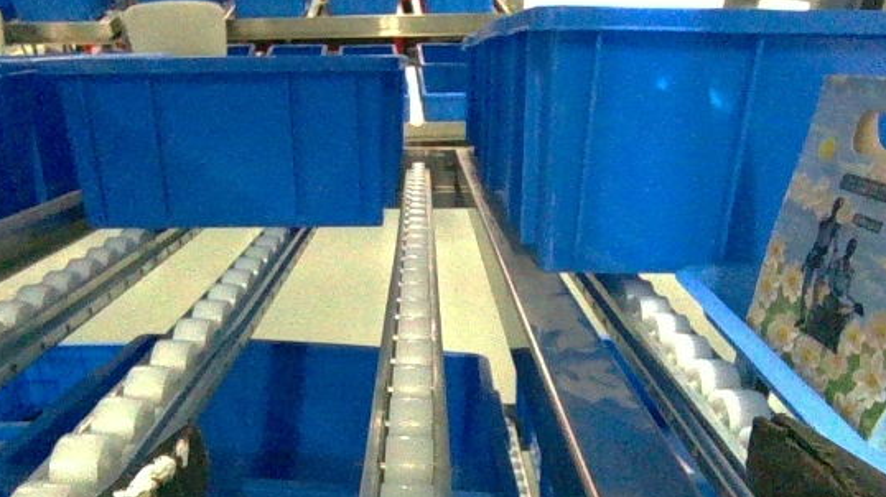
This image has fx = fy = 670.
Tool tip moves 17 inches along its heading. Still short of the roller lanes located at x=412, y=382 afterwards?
no
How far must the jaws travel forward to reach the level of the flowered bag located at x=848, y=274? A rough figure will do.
roughly 18 centimeters
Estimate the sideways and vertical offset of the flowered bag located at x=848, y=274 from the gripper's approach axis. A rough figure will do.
right 18 centimeters, down 7 centimeters
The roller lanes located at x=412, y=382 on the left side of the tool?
yes
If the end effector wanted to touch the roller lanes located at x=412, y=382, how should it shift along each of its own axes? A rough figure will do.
left 1 centimeter, down 16 centimeters, forward 22 centimeters
